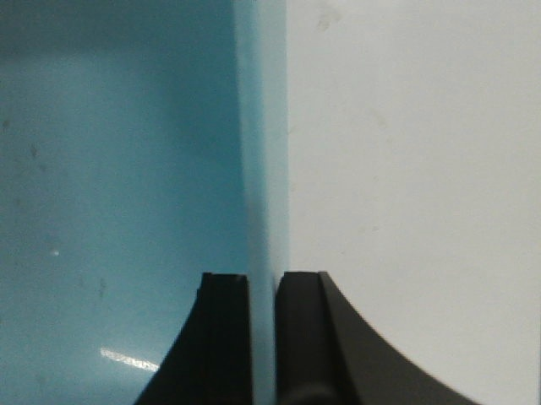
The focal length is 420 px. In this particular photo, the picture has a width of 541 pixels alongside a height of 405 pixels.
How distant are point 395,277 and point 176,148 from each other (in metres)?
0.157

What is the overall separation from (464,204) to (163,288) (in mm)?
186

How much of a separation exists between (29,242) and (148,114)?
0.083 meters

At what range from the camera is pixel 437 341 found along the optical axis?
267 millimetres

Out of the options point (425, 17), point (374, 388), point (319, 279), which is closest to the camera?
point (374, 388)

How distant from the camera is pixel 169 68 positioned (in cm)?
19.2

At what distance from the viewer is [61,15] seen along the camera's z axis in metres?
0.184

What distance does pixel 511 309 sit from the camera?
10.54 inches

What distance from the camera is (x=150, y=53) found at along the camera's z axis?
191 millimetres

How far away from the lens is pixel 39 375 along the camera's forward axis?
0.204 metres

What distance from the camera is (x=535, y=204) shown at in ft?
0.858

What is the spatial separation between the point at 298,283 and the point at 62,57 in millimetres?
156

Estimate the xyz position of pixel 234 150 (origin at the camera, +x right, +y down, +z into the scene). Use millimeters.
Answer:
(-17, -18, 197)

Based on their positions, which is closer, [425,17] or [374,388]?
[374,388]

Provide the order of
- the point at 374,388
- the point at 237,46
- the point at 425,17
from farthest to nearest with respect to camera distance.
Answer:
the point at 425,17 > the point at 237,46 > the point at 374,388

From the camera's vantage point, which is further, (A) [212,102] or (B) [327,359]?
(A) [212,102]

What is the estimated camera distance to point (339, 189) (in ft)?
0.834

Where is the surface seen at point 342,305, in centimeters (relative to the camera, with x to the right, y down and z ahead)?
(1.6, 2.6, 9.4)

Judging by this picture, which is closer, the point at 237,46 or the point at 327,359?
the point at 327,359

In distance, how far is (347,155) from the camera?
25.3cm

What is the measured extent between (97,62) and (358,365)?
6.94 inches

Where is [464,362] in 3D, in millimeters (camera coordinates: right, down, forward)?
(124, 111, 269)
